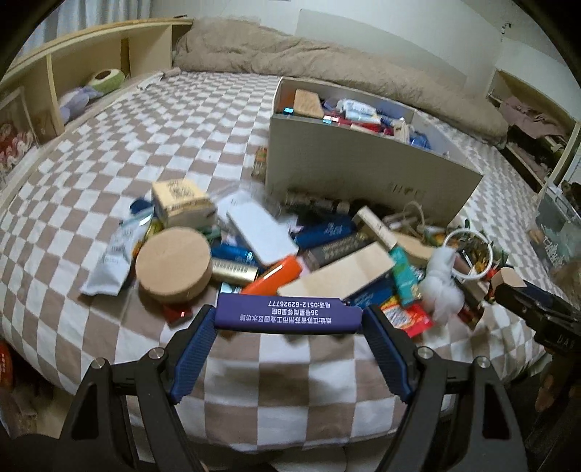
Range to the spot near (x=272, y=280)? The spot near (x=272, y=280) sits 17.1 cm from the camera.
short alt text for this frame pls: Gripper over a cluttered checked tabletop
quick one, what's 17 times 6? 17 times 6 is 102.
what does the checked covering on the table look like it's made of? It looks like it's made of fabric.
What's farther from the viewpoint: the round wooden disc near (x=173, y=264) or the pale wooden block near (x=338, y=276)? Of the round wooden disc near (x=173, y=264) and the pale wooden block near (x=338, y=276), the more remote from the camera is the pale wooden block.
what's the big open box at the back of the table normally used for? Holding and storing small items
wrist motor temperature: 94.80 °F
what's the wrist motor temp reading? 94.80 °F
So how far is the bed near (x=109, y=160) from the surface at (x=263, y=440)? The real-world distance between the bed near (x=109, y=160) and the surface at (x=263, y=440) is approximately 42.9 cm.
